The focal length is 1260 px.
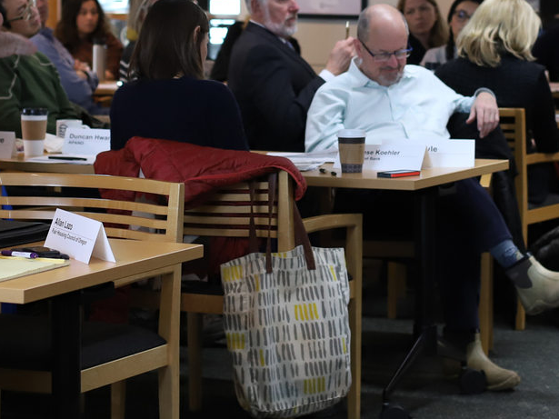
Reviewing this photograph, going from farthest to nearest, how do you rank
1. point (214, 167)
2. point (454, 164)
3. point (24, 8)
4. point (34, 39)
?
point (34, 39), point (24, 8), point (454, 164), point (214, 167)

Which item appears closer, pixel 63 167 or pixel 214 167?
pixel 214 167

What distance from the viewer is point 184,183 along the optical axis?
9.51 ft

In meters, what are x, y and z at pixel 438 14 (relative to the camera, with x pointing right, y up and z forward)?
(0.95, 1.17, 7.71)

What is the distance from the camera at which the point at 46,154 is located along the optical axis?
4115mm

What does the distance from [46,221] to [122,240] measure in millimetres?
390

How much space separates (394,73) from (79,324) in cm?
213

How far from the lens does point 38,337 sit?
2475 millimetres

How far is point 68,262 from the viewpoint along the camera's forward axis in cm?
212

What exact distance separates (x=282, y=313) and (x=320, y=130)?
1118 mm

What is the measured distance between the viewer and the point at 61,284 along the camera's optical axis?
6.44ft

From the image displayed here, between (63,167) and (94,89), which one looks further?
(94,89)

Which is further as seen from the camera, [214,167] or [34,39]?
[34,39]

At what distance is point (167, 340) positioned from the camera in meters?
2.62

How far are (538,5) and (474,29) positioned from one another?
4857mm

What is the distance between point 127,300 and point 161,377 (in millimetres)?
460

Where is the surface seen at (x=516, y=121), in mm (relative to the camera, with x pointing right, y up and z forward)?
(835, 311, 4559)

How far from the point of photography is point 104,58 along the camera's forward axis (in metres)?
7.45

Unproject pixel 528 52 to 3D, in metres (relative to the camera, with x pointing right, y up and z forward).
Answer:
(0.93, 0.59, 4.85)

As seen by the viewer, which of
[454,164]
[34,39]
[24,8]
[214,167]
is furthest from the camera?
[34,39]

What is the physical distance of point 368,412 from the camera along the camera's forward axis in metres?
3.64

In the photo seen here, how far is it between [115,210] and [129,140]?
0.65ft

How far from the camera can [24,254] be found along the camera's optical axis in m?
2.15
